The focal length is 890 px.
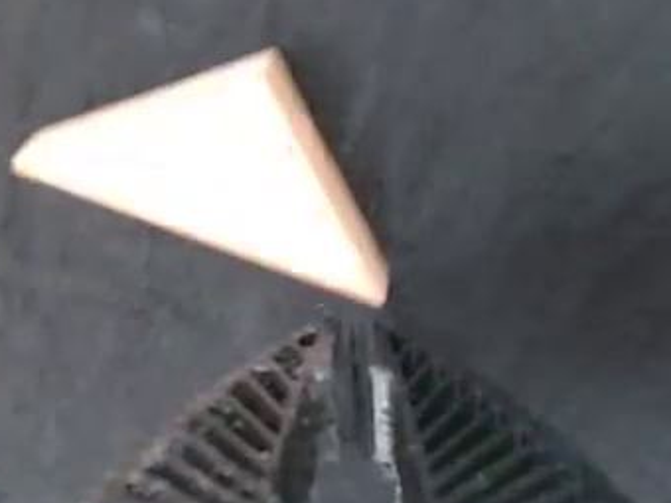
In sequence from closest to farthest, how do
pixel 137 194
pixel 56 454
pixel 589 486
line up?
pixel 589 486 < pixel 137 194 < pixel 56 454

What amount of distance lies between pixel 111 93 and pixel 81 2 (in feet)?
0.04

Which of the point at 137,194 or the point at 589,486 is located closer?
the point at 589,486

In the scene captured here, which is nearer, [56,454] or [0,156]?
[0,156]

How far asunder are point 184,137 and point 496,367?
55mm

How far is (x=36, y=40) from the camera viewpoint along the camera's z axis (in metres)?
0.11

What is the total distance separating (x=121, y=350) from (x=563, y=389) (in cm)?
6.5

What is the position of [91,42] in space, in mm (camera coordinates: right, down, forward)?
(-28, -25, 107)

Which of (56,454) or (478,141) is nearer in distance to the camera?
(478,141)

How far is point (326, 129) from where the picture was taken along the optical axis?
11.0 cm

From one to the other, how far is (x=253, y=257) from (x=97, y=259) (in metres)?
0.02

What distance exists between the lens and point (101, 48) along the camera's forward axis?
0.354 ft

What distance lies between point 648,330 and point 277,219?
0.174 ft

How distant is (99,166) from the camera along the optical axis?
0.371 feet

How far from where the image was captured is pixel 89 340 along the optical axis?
0.14 metres

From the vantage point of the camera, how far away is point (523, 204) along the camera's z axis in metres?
0.11

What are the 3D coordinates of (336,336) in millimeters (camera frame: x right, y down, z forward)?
(0, 12, 124)

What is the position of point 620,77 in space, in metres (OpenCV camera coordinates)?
(0.033, -0.020, 0.100)

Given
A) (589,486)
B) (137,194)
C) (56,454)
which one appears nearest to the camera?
(589,486)

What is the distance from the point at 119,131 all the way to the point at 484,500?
6.0 centimetres

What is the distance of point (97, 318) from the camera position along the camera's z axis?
13.4 cm

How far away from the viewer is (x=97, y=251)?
0.13 m

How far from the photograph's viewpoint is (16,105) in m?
0.11
